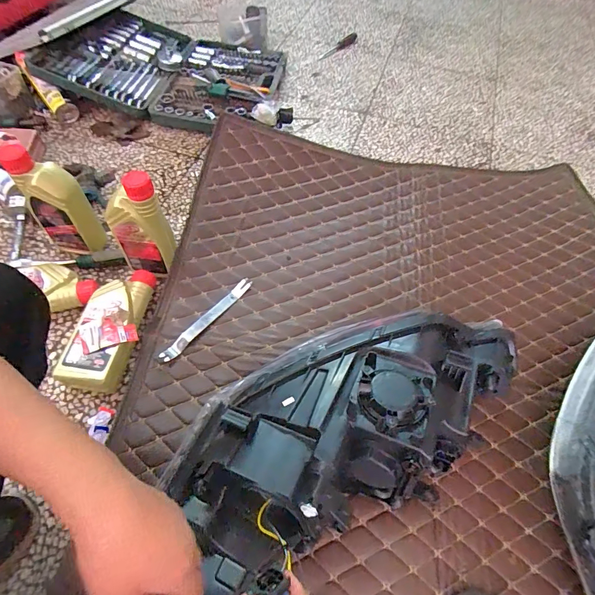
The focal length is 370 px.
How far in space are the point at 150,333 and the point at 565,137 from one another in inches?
53.01

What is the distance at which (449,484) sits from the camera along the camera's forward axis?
60.8cm

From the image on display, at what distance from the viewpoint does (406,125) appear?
1.172m

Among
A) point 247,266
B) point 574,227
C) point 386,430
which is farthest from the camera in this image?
point 574,227

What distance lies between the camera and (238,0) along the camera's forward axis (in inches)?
62.53

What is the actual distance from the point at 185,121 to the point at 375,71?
72.7 centimetres

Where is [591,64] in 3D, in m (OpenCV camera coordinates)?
(1.128, -0.894, 1.437)

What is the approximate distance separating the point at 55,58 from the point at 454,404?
1.272 meters

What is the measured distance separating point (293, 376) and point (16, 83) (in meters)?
1.070

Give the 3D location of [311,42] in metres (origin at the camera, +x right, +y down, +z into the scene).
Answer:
(0.055, -0.973, 1.426)

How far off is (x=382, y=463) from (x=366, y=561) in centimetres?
19.3

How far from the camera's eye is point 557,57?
145.2 cm

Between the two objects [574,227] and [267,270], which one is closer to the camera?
[267,270]

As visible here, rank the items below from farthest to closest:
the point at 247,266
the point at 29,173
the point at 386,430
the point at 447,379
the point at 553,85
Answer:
1. the point at 553,85
2. the point at 247,266
3. the point at 29,173
4. the point at 447,379
5. the point at 386,430

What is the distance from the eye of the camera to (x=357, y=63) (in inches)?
53.25

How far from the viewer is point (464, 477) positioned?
2.024ft

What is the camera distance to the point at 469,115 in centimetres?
121.8

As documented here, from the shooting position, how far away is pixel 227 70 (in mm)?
1193

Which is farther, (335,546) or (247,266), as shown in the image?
(247,266)

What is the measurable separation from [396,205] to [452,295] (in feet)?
0.934

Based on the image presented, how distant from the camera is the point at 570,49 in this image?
1491 mm

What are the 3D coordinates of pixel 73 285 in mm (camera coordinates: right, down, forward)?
(-439, -23, 733)

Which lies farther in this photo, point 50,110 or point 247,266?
point 50,110
